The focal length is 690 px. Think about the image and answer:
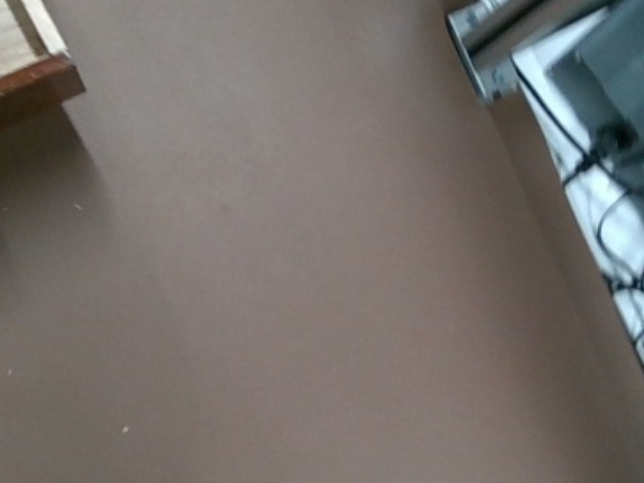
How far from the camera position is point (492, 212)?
0.640 meters

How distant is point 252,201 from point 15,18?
229mm

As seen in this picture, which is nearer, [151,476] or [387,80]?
[151,476]

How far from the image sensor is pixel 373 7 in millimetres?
627

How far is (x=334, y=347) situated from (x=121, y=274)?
19.1cm

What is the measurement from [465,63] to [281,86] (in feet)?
0.567

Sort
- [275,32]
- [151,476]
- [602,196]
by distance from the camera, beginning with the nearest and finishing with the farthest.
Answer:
1. [151,476]
2. [275,32]
3. [602,196]

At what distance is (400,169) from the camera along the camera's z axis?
0.624 m

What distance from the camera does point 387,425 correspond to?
1.994ft

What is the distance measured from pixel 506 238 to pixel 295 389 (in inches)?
9.48

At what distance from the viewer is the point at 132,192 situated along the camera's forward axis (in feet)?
1.885

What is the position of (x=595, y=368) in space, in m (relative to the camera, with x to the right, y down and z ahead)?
(0.264, 0.123, 0.654)

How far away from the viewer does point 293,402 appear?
0.592 m

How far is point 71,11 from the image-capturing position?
22.53 inches

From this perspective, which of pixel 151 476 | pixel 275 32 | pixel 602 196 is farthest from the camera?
pixel 602 196

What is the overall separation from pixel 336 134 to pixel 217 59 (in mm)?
120

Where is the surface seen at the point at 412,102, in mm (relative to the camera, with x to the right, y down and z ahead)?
(82, -126, 630)

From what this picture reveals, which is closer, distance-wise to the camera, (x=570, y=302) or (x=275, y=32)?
(x=275, y=32)

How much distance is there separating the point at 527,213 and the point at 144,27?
1.248ft

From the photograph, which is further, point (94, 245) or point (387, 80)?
point (387, 80)

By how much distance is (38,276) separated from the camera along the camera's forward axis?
0.556 metres

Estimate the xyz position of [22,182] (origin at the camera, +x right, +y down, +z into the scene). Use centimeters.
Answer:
(-24.1, -4.7, 55.7)

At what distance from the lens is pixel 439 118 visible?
63.4 centimetres
